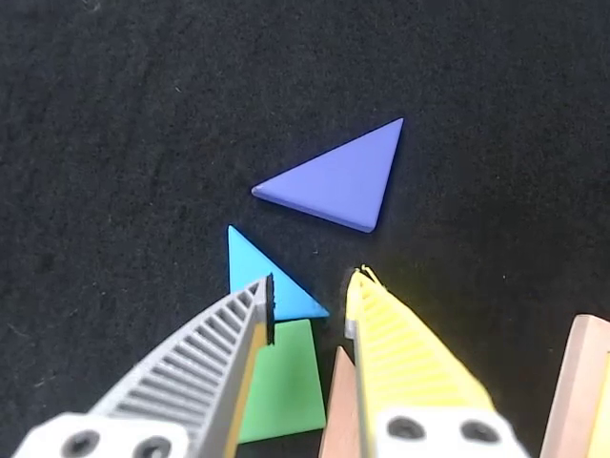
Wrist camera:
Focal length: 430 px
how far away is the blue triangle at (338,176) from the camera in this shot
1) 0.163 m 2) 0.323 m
1) 0.163 m
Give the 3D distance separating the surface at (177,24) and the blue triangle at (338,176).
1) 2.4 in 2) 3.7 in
2) 3.7 in
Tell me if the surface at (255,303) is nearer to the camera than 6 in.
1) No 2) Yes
2) Yes
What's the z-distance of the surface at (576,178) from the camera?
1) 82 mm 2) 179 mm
2) 179 mm
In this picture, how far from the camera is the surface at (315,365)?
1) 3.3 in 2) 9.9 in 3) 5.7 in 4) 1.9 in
3) 5.7 in
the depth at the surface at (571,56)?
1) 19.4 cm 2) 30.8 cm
1) 19.4 cm
